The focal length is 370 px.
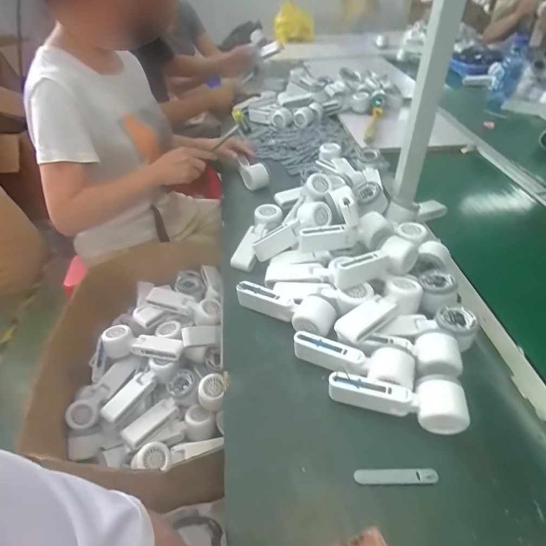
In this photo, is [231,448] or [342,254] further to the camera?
[342,254]

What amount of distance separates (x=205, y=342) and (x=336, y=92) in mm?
1010

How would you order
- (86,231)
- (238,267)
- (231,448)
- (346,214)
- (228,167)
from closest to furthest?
(231,448) < (346,214) < (238,267) < (86,231) < (228,167)

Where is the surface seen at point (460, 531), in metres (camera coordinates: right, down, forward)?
(0.199, 0.273, 0.389)

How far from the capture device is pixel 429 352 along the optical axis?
20.10 inches

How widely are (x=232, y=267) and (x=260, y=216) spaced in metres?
0.13

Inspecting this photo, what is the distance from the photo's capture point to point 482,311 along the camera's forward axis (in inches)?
23.65

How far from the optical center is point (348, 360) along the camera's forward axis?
0.50 metres

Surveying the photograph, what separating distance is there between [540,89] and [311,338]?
1487 mm

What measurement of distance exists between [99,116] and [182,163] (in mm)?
189

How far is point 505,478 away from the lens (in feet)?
1.40

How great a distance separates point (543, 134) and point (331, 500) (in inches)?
47.52

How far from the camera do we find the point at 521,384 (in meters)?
0.50

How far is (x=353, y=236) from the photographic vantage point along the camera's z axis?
64.9 cm

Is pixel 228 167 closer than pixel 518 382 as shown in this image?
No

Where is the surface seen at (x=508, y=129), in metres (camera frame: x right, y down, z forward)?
(0.999, -0.608, 1.558)

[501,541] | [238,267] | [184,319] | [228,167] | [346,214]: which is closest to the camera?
[501,541]

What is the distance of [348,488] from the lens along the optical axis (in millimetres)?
420

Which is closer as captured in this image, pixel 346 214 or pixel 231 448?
pixel 231 448

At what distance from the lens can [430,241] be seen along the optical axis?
673 millimetres

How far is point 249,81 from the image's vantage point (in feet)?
4.96

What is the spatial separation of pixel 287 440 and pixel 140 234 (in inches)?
27.41

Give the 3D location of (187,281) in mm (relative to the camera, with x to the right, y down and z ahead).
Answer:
(-201, 20, 864)
